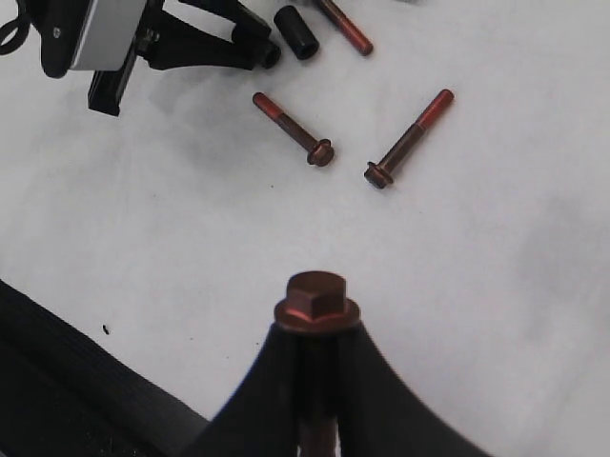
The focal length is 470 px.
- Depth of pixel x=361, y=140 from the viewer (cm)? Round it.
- 31 centimetres
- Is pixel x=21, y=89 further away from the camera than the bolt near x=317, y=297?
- Yep
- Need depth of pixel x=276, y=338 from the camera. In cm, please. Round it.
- 10 centimetres
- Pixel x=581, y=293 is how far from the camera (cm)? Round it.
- 26 centimetres
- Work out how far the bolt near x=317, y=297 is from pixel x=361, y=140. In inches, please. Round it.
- 9 inches
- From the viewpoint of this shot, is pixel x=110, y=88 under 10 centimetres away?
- Nope
